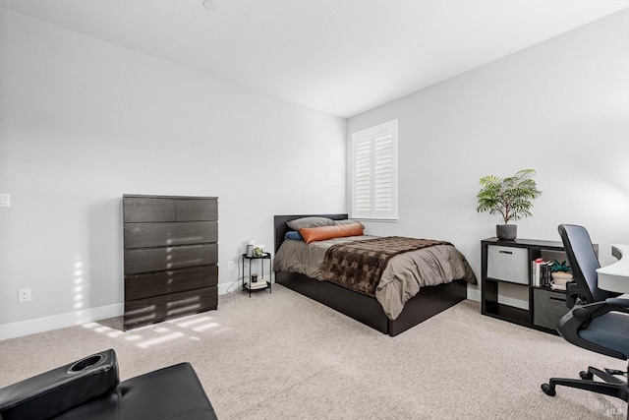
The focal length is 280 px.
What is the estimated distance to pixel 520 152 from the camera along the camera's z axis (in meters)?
2.96

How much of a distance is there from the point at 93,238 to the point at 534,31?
15.5 feet

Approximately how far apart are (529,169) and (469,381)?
2232 millimetres

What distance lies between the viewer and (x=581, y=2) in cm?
224

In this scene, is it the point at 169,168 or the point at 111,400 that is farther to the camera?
the point at 169,168

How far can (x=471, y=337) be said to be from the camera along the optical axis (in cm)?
238

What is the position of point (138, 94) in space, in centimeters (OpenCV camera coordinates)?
(-192, -125, 299)

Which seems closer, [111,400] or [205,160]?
[111,400]

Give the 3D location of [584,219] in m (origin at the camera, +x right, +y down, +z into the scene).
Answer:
(2.53, 0.09, 2.58)

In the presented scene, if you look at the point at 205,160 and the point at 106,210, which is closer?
the point at 106,210

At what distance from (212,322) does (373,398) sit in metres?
1.76

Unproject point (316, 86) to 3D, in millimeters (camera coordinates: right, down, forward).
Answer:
(33, -1678, 3729)

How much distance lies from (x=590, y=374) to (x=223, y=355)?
2.45 metres

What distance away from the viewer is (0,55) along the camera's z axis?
7.67 ft

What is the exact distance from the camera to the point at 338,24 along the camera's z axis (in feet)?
8.20

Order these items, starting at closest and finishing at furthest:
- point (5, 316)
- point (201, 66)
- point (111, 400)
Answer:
point (111, 400)
point (5, 316)
point (201, 66)

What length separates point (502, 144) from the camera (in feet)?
10.1

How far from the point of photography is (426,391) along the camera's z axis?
1.70 m

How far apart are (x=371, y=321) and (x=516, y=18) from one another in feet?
9.83

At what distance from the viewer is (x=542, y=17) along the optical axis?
242cm

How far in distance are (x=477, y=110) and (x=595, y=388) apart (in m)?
2.81

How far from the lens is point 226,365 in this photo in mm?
1990

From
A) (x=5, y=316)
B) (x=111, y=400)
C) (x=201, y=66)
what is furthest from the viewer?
(x=201, y=66)
